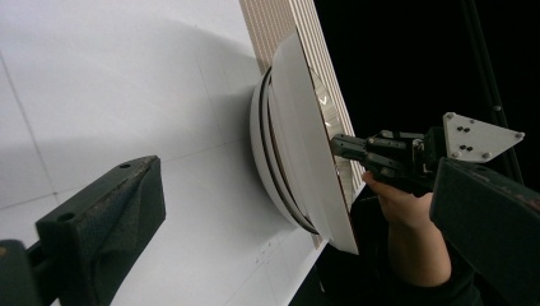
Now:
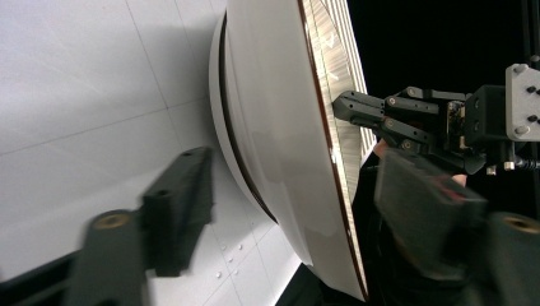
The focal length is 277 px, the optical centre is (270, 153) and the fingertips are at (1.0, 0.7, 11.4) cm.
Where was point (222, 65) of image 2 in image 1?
[262, 120]
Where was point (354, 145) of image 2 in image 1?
[348, 175]
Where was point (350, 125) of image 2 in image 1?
[343, 159]
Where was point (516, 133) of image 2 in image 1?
[453, 156]
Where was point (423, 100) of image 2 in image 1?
[394, 139]
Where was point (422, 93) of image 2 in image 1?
[392, 134]
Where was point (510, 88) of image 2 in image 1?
[446, 128]
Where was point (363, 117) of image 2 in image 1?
[352, 153]
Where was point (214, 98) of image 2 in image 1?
[256, 140]
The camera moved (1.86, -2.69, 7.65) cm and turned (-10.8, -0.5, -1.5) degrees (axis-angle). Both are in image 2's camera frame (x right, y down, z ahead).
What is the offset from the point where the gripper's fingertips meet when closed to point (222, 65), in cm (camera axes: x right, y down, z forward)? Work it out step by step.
In image 1: (262, 120)
Lens distortion: small
Corrected for the turn = (262, 120) rotated by (10.8, 0.5, 1.5) degrees = (266, 65)
Parallax in x = 266 - 222 = 44 px
Pixels from centre = 266 - 270 = -4 px
Depth = (focal length · move right - pixels from centre · move ahead) / parallax = (277 · 1.86 - (-4) · 7.65) / 44 = (515.22 - (-30.6)) / 44 = 545.82 / 44 = 12.4 cm
Right of the camera = (x - centre x) · depth / focal length = (222 - 270) · 12.4 / 277 = -2.1 cm
Down from the camera = (y - centre y) · depth / focal length = (65 - 153) · 12.4 / 277 = -3.9 cm
Offset = (right, down, depth) - fingertips = (-2.1, -3.9, 12.4) - (1.0, 0.7, 11.4) = (-3.1, -4.6, 1.0) cm
Between the fingers? no
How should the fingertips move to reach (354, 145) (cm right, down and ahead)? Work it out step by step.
In image 1: (348, 175)
Lens distortion: small
Corrected for the turn = (348, 175) rotated by (10.8, 0.5, 1.5) degrees = (351, 125)
Parallax in y = 125 - 145 = -20 px
Pixels from centre = 125 - 153 = -28 px
Depth = (focal length · move down - pixels from centre · move ahead) / parallax = (277 · (-2.69) - (-28) · 7.65) / (-20) = (-745.13 - (-214.2)) / (-20) = -530.93 / (-20) = 26.5 cm
Right of the camera = (x - centre x) · depth / focal length = (354 - 270) · 26.5 / 277 = 8.0 cm
Down from the camera = (y - centre y) · depth / focal length = (145 - 153) · 26.5 / 277 = -0.8 cm
Offset = (right, down, depth) - fingertips = (8.0, -0.8, 26.5) - (1.0, 0.7, 11.4) = (7.0, -1.5, 15.1) cm
Between the fingers? no
